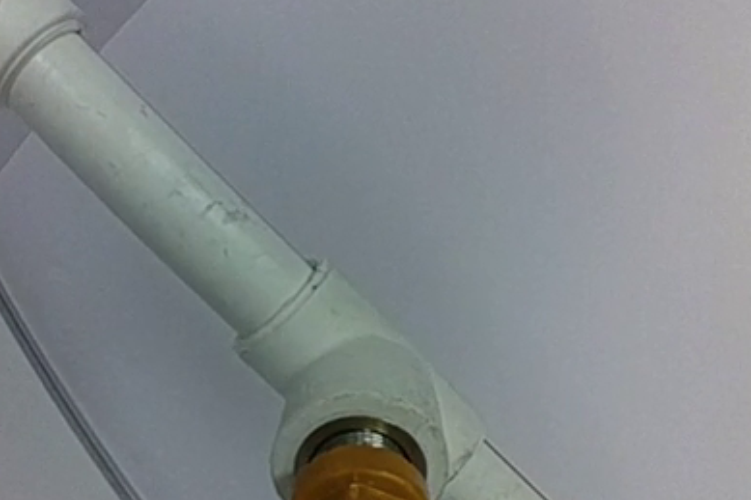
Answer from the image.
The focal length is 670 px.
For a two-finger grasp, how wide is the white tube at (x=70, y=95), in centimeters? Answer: Approximately 2.4 centimeters.
